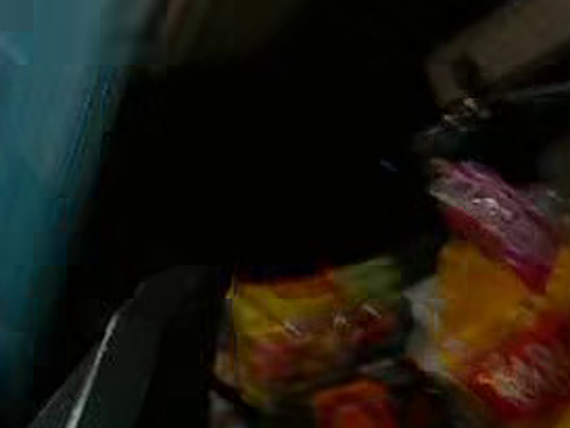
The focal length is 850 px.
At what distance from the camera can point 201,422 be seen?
91 mm

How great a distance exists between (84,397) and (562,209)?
0.579 m

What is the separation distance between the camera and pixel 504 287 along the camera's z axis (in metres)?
0.616

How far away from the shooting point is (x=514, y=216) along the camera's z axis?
59.8cm

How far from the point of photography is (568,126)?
80.6 centimetres

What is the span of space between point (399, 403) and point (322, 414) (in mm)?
58

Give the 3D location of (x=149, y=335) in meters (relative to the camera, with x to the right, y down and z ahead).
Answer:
(-0.013, 0.012, 0.085)

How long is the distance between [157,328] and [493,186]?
0.554 metres

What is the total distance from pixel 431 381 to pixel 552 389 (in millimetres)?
120

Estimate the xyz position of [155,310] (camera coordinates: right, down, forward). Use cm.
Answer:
(-1.3, 1.0, 8.9)

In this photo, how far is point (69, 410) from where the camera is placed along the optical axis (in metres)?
0.078

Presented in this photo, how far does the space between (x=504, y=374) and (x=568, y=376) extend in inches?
1.84

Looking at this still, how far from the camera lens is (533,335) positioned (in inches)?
22.56

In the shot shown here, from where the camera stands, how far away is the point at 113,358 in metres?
0.082

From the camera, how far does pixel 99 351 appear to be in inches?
3.30

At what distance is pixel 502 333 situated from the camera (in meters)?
0.596

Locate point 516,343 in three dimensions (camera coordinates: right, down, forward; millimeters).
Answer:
(163, 89, 583)

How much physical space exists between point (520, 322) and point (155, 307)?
1.745 feet
